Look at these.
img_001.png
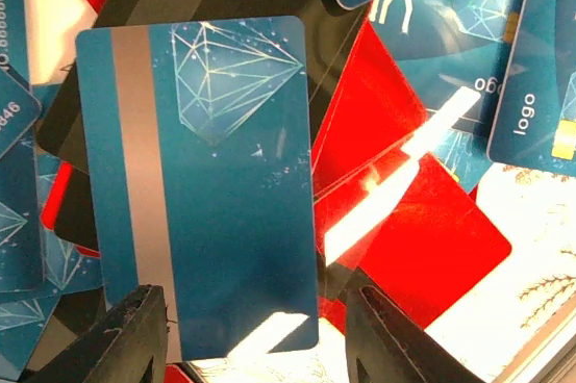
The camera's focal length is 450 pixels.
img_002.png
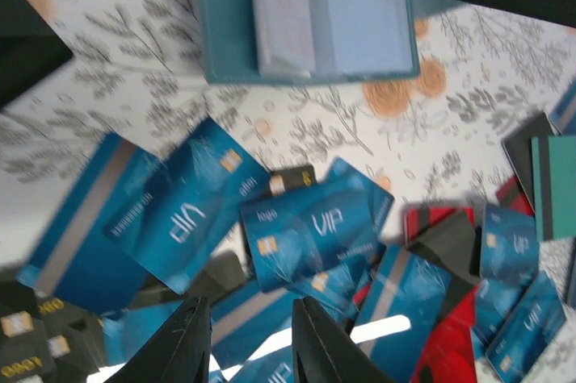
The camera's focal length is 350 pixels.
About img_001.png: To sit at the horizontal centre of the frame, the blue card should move right.
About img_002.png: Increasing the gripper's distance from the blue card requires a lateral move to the left.
